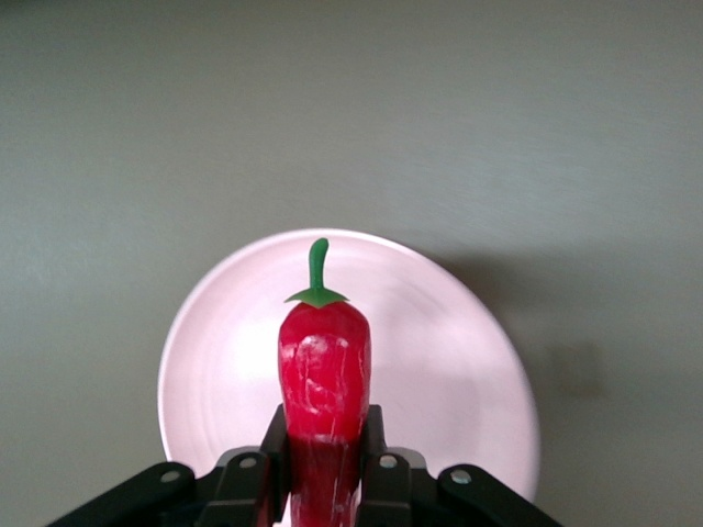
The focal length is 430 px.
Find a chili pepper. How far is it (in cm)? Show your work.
Position in the image: (323, 373)
Edges: (280, 382), (369, 382)
Size in the image = 369 - 280 = 89 px
Physical size ≈ 2.7 cm
Depth = focal length * physical size / size in the image = 430 * 2.7 / 89 = 13.0 cm
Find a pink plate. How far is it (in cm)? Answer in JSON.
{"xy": [461, 362], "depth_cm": 21.1}
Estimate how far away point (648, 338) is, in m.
0.199
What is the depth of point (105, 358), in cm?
28.5
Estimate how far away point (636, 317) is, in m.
0.200
